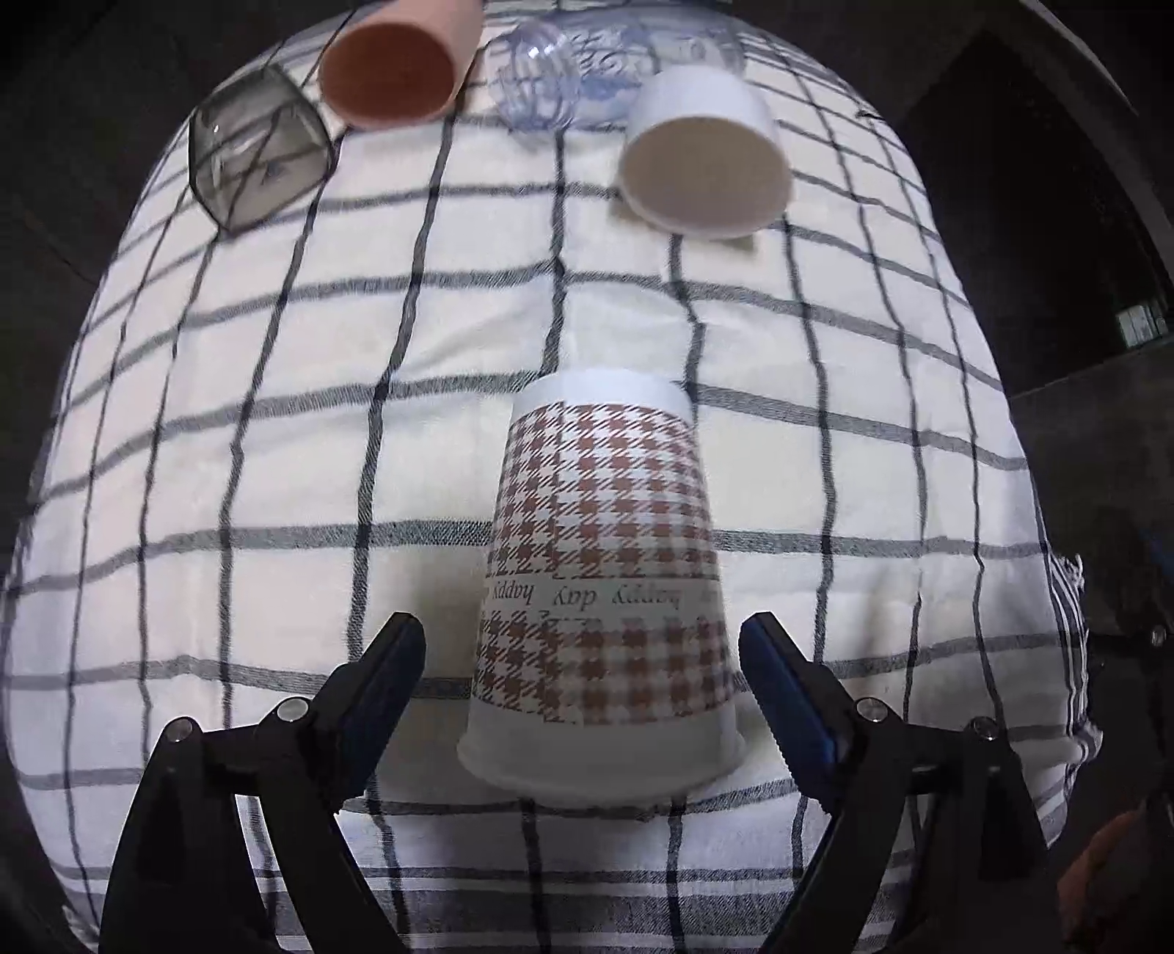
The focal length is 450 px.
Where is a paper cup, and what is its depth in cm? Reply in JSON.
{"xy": [601, 677], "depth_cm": 8.1}
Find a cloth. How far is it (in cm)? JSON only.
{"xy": [271, 465], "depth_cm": 13.9}
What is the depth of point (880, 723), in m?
0.064
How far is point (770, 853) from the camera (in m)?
0.142
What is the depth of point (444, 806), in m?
0.134
